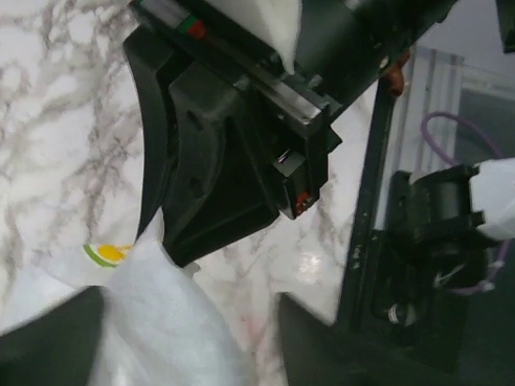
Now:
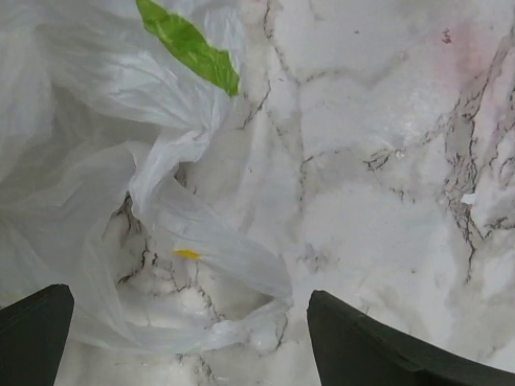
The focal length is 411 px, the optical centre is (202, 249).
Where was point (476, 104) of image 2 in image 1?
[256, 347]
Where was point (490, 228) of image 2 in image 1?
out of view
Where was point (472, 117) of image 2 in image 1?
[255, 353]
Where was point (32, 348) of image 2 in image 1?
on the gripper
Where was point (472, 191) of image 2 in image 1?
out of view
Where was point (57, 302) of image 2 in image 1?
on the gripper
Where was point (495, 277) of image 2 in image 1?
out of view
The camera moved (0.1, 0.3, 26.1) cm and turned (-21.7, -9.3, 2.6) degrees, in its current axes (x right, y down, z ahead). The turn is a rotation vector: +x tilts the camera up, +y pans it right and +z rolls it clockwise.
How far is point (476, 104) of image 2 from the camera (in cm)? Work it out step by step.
Match in image 1: (256, 347)
Lens distortion: small
Corrected for the turn = (256, 347) rotated by (21.7, 9.3, -2.6) degrees = (326, 185)
Parallax in x = 326 − 476 = -150 px
Pixels from centre = 326 − 202 = 124 px
Depth = (focal length × move right − pixels from centre × move ahead) / parallax = (411 × 0.1 − 124 × 26.1) / (-150) = (41.1 − 3236.4) / (-150) = -3195.3 / (-150) = 21.3 cm
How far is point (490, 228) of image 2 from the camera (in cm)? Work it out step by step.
Match in image 1: out of view, so can't triangulate
Depth by eye ≈ 21.3 cm
